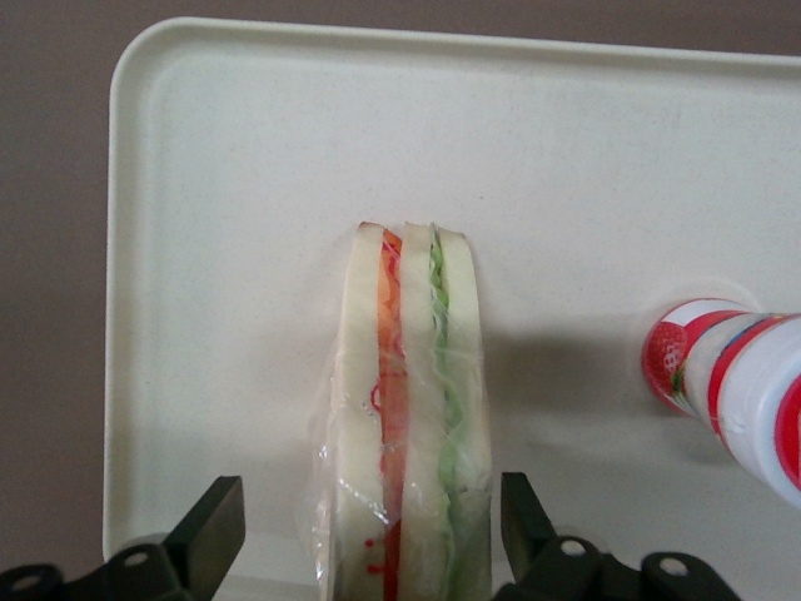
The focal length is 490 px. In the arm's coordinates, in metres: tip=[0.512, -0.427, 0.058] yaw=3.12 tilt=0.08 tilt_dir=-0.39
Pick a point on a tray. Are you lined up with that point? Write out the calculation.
Tray: pixel (618, 182)
Spot straight below the gripper: (368, 462)
Offset right in the picture ≈ 0.093 m
Offset up in the picture ≈ 0.096 m
Picture right, in the arm's axes = (cos(yaw), sin(yaw)) = (cos(3.12), sin(3.12)) = (-1.000, 0.022)
Picture up, in the arm's axes = (-sin(yaw), cos(yaw)) = (-0.022, -1.000)
Move = offset right · picture right + offset up · picture up = 0.093 · (-1.000, 0.022) + 0.096 · (-0.022, -1.000) = (-0.095, -0.094) m
New position = tip + move = (0.512, -0.427) + (-0.095, -0.094) = (0.417, -0.521) m
Distance to move = √((-0.095)² + (-0.094)²) = 0.134 m
Lined up (within 0.02 m)? 0.134 ≥ 0.02, so no
